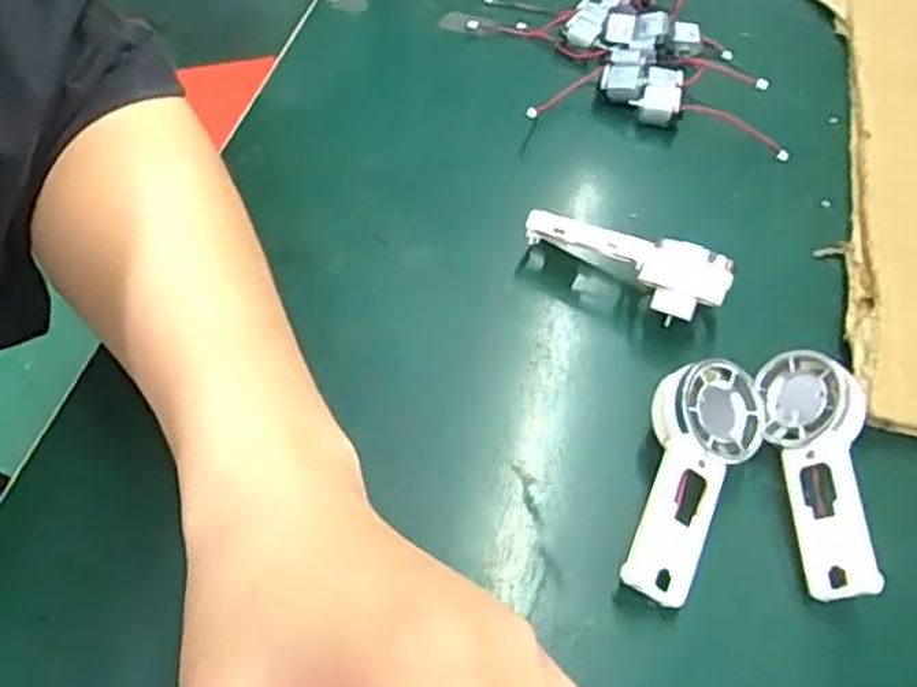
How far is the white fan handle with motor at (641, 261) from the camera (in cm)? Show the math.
Edges: (526, 237), (733, 282)
Real size ≈ 9.4 cm
Size in the image = √((733 − 526)² + (282 − 237)²) = 212 px
Focal length ≈ 830 px
Depth = focal length × real size ÷ size in the image = 830 × 9.4 ÷ 212 = 36.8 cm
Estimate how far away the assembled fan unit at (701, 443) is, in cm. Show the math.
Edges: (719, 358), (672, 608)
Real size ≈ 9.2 cm
Size in the image = √((719 − 672)² + (608 − 358)²) = 254 px
Depth = focal length × real size ÷ size in the image = 830 × 9.2 ÷ 254 = 30.1 cm
